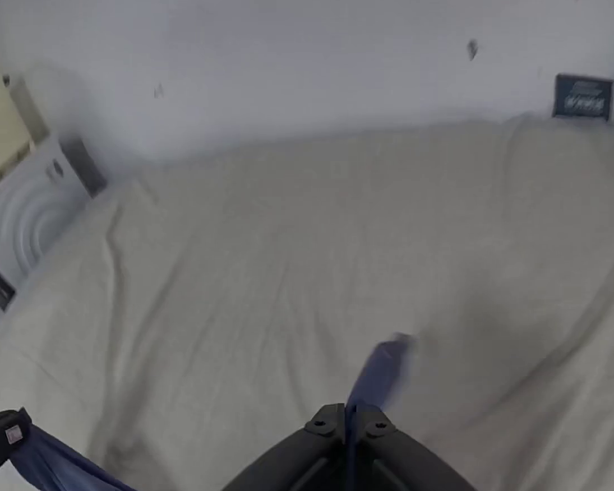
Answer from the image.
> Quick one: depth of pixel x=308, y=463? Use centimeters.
7.2 cm
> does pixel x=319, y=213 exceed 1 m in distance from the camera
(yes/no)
no
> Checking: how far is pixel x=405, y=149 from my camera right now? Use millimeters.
647 mm
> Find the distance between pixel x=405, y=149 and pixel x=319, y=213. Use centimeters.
25.7 cm
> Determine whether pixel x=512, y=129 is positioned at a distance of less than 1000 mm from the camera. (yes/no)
yes
